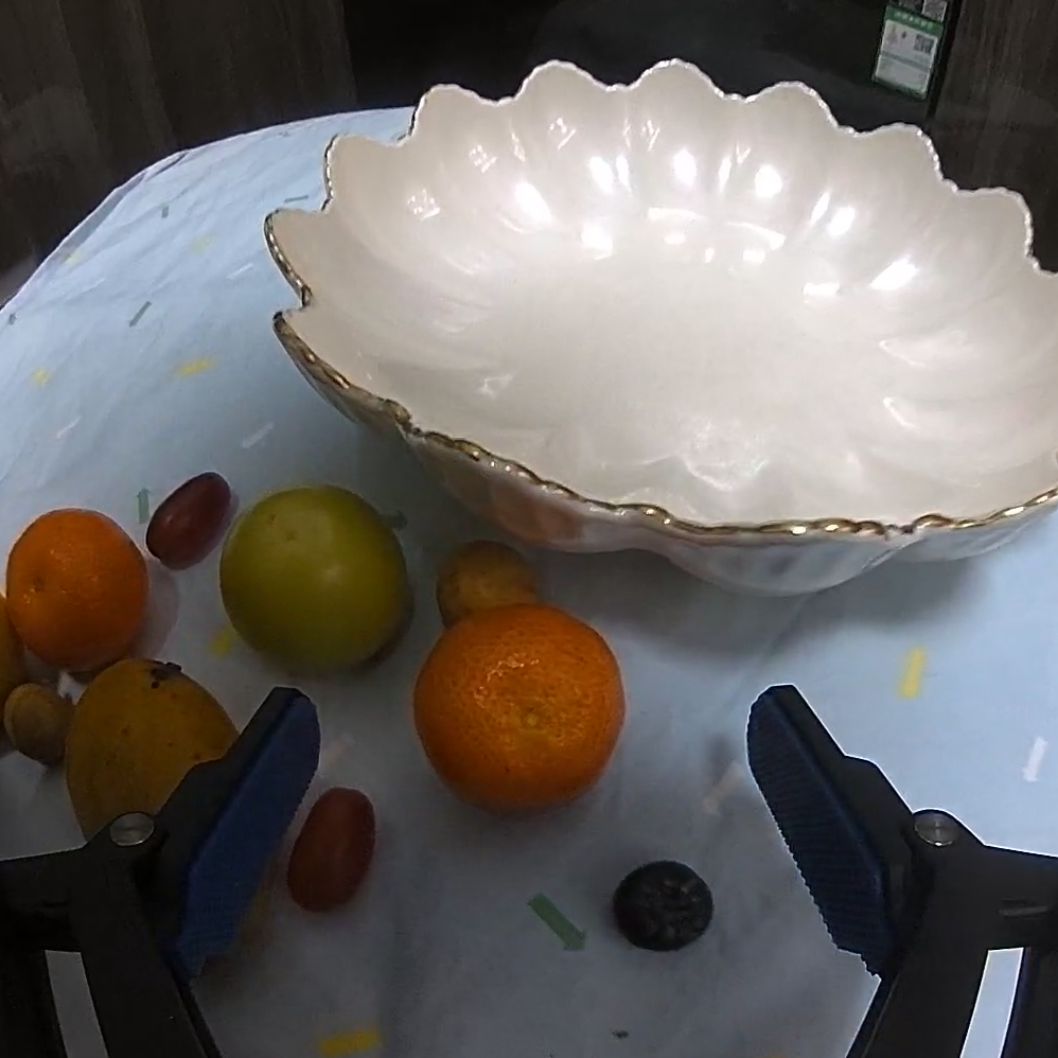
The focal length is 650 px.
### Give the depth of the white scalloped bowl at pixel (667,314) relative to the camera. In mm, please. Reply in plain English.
In camera coordinates, the white scalloped bowl at pixel (667,314) has a depth of 236 mm.

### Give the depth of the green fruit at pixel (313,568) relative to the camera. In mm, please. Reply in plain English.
In camera coordinates, the green fruit at pixel (313,568) has a depth of 139 mm.

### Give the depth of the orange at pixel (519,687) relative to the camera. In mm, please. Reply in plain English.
In camera coordinates, the orange at pixel (519,687) has a depth of 123 mm.

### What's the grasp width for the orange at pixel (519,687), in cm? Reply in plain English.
A grasp on the orange at pixel (519,687) requires a jaw opening of about 4.3 cm.

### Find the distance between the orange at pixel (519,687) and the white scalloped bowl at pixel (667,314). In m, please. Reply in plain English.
The Euclidean distance from the orange at pixel (519,687) to the white scalloped bowl at pixel (667,314) measures 0.167 m.

